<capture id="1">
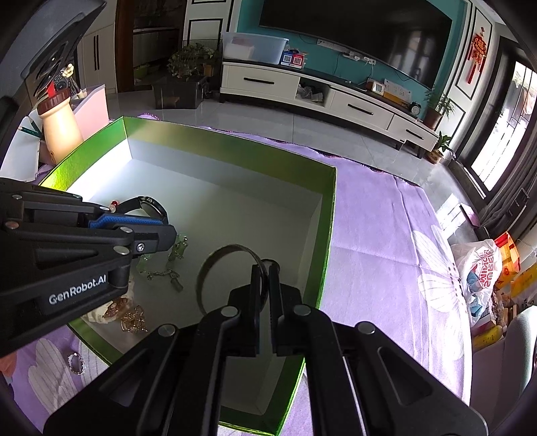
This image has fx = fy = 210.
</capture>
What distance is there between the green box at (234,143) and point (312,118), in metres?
1.60 meters

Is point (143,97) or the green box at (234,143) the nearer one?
the green box at (234,143)

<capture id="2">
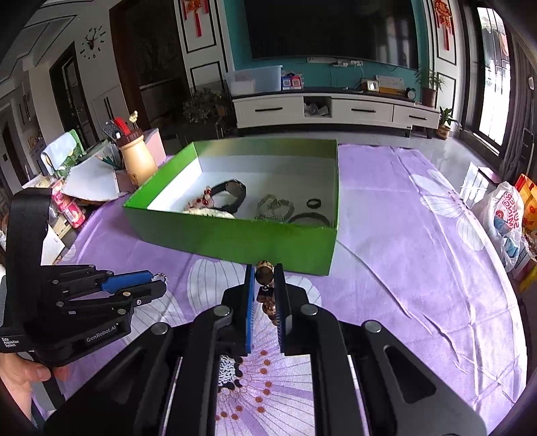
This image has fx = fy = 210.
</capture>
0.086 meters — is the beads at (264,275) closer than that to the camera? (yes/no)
no

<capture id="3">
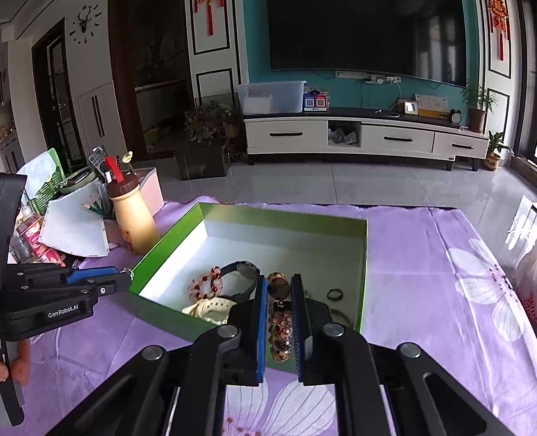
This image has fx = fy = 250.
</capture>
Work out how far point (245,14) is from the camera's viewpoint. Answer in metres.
1.51 meters

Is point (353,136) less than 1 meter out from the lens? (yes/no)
no

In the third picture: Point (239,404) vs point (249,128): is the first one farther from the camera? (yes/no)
no

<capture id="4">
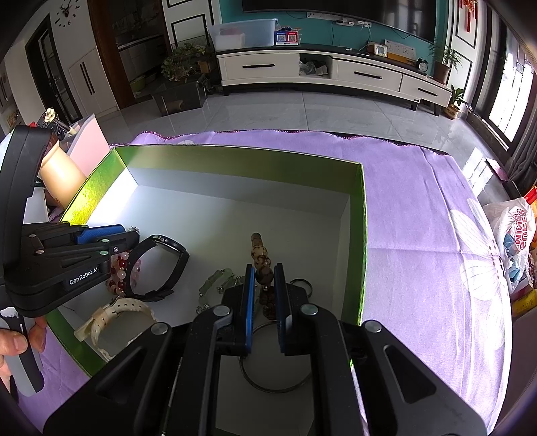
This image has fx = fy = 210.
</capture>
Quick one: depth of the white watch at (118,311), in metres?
0.13 meters

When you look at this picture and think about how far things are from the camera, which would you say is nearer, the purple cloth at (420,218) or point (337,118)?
the purple cloth at (420,218)

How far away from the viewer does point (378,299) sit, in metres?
0.15 meters

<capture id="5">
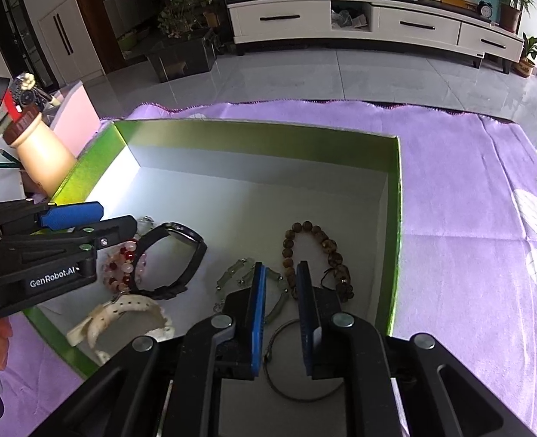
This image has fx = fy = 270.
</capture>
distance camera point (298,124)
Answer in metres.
0.18 meters

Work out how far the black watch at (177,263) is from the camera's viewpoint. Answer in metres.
0.21 meters

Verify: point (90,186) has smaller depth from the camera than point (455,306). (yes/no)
no

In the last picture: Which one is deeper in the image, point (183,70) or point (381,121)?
point (183,70)

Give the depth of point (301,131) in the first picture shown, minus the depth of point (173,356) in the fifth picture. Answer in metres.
1.29 meters

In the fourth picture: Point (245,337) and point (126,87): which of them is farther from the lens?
point (126,87)

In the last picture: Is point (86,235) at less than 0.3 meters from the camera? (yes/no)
yes

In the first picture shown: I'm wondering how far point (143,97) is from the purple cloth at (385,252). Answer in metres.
2.27 meters

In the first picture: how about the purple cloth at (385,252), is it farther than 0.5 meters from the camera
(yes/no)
no

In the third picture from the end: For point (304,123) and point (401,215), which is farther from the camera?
point (304,123)

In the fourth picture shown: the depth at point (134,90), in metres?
1.94 meters

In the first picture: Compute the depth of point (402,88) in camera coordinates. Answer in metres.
1.33 meters

